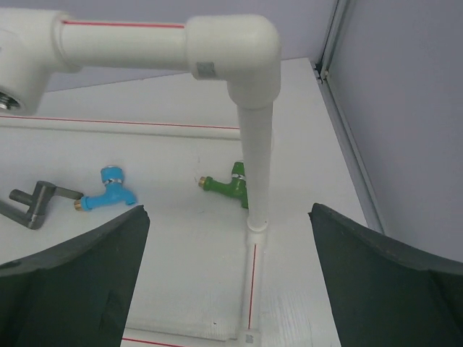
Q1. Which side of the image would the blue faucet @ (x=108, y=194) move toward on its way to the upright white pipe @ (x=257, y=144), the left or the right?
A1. Right.

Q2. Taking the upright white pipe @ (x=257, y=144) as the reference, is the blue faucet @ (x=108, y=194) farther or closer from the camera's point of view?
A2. Farther.

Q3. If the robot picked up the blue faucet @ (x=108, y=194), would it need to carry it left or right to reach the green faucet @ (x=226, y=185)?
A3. Right.

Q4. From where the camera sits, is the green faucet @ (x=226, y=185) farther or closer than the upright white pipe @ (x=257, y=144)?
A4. Farther.

